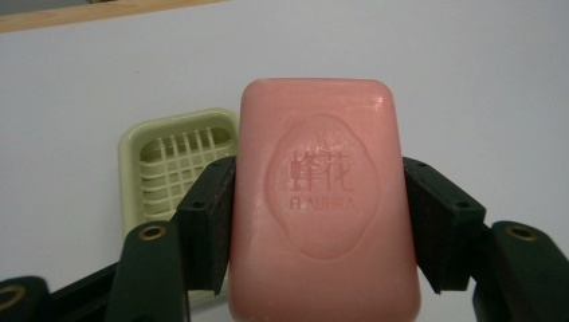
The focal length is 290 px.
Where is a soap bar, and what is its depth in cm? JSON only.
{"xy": [322, 264], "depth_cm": 7.5}
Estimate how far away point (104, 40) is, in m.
0.29
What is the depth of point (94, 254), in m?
0.19
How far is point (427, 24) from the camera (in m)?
0.35
